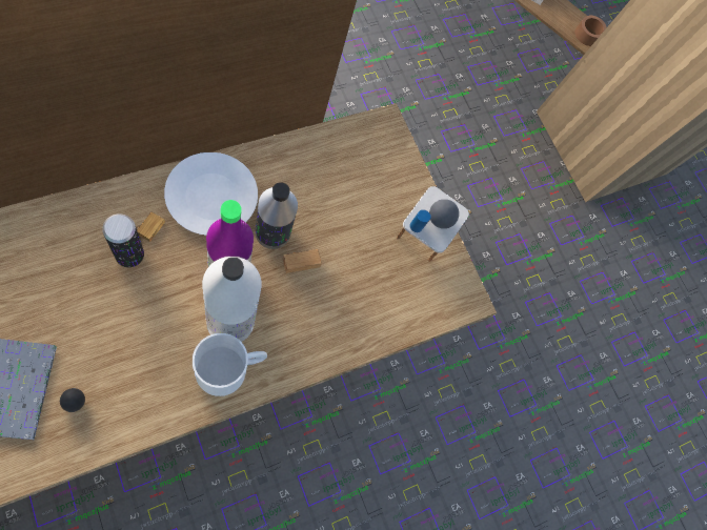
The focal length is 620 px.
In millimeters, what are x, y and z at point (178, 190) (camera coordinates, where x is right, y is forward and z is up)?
(-341, 1200, 145)

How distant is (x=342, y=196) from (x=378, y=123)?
197 mm

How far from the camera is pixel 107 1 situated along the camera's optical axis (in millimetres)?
1137

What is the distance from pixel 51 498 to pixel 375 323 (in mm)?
991

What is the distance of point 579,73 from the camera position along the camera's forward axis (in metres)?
1.99

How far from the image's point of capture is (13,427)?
1.01 m

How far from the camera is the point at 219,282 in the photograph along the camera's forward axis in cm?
88.6

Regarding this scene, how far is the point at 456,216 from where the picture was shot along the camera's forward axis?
3.845 ft

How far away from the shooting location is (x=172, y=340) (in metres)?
1.11

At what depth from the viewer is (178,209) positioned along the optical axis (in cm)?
118.4

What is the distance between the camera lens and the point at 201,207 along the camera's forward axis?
120.5cm

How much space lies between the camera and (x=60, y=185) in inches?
64.75

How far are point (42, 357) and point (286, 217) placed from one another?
48.3 centimetres

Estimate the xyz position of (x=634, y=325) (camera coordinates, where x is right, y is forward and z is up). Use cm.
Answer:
(90.6, 203.0, -19.4)

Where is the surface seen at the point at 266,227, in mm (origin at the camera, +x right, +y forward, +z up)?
(-157, 1119, 68)
